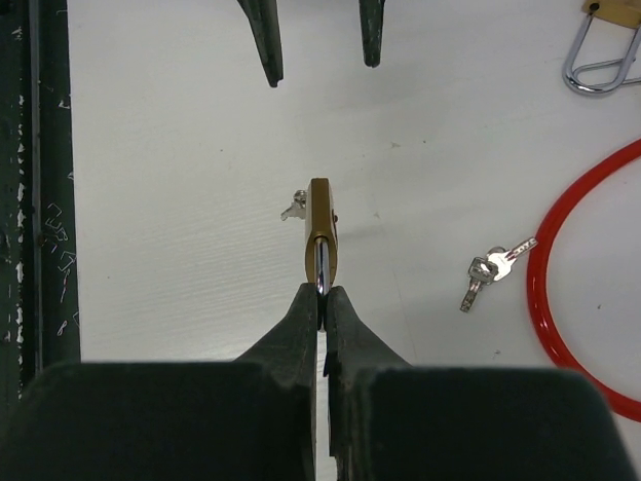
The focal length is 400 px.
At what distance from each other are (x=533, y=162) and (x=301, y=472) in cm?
31.0

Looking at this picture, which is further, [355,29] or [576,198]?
[355,29]

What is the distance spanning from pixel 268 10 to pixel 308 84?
215 millimetres

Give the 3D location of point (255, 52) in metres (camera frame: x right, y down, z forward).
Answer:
(-0.058, -0.167, 0.360)

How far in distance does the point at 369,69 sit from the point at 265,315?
223mm

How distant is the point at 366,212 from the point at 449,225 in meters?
0.063

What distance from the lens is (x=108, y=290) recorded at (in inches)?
12.14

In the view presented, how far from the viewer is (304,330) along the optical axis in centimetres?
9.9

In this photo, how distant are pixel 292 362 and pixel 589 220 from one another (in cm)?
29.7

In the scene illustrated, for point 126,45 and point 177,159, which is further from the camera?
point 126,45

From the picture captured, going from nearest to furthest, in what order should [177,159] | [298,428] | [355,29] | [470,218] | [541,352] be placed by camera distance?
1. [298,428]
2. [541,352]
3. [470,218]
4. [177,159]
5. [355,29]

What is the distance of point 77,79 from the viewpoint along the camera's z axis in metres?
0.368

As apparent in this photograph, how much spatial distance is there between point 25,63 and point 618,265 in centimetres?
53.6

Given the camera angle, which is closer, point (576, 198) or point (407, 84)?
point (576, 198)

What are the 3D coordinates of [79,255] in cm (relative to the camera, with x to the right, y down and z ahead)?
(-19.1, 1.2, 31.9)

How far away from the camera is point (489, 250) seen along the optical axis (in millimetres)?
291

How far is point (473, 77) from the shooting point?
33.4cm

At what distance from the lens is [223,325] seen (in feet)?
0.962

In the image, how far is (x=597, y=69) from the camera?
326 mm

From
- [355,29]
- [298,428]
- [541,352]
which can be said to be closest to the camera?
[298,428]

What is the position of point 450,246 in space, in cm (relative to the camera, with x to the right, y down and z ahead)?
(9.6, 0.4, 29.6)

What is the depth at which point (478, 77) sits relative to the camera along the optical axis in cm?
33.4

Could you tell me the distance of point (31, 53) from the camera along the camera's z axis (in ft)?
1.282
